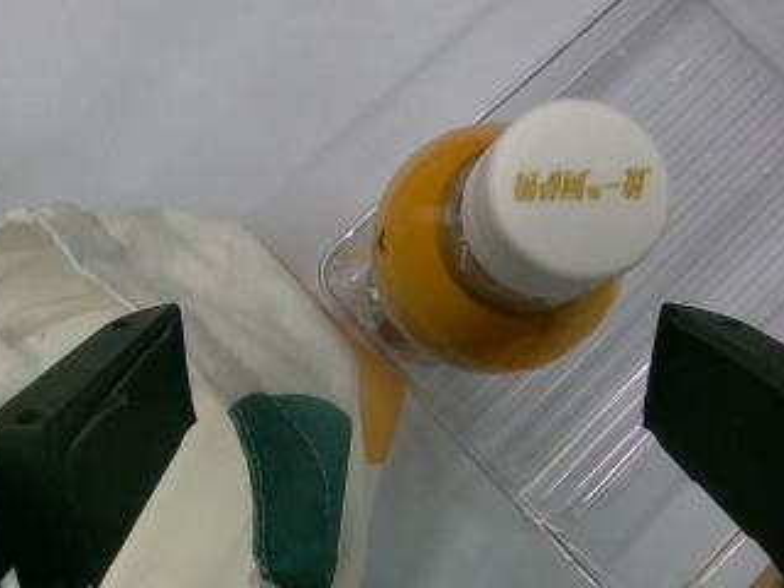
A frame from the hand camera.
Q1. Is a left pan the correct fix for the white cap seen at [564, 192] being off-centre?
A1. No.

Q2. Would tapping the white cap seen at [564, 192] from the right move it closer to the middle of the image?
A2. Yes.

